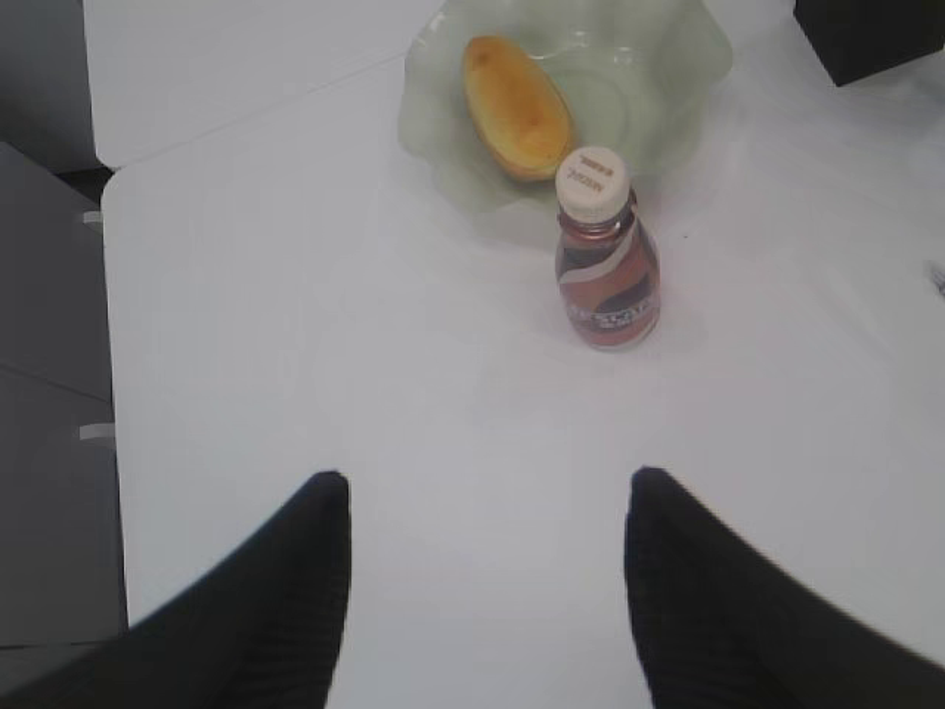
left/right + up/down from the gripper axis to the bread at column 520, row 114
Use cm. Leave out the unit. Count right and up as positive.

(2.5, 3.4)

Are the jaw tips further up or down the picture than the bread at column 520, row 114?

down

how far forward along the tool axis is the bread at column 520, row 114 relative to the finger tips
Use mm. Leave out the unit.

384

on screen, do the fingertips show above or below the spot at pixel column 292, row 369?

below

